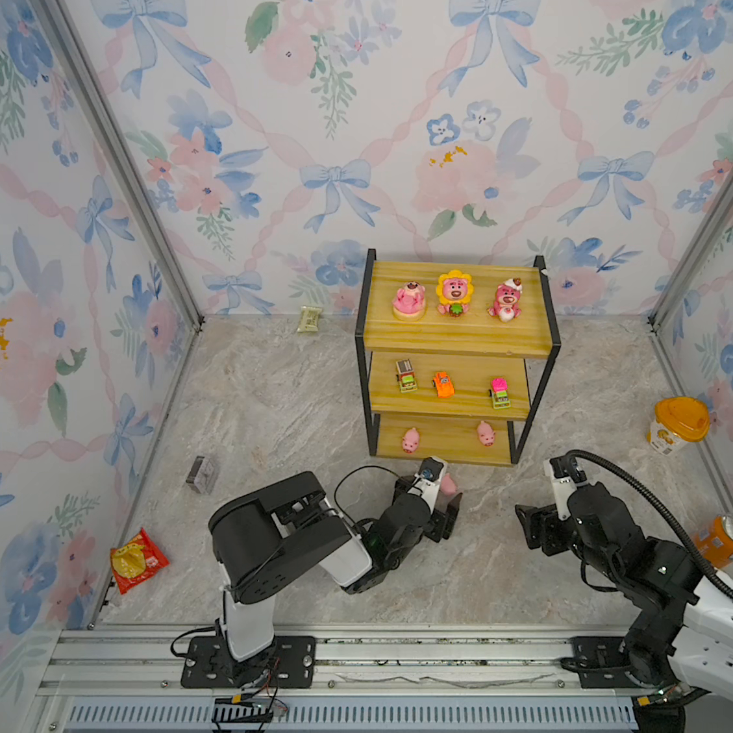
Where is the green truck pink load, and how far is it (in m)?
(500, 391), 0.837 m
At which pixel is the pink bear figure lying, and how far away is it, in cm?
(506, 300), 71.6 cm
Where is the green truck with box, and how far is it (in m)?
(404, 369), 0.855 m
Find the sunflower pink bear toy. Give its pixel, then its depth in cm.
(454, 289), 72.2 cm
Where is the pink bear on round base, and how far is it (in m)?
(411, 303), 0.728 m
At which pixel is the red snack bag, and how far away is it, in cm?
(139, 559), 82.2 cm
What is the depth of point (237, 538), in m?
0.490
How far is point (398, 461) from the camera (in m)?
0.981
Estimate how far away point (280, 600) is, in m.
0.820
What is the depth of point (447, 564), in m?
0.855
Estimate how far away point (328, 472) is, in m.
0.964
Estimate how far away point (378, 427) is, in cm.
101.7
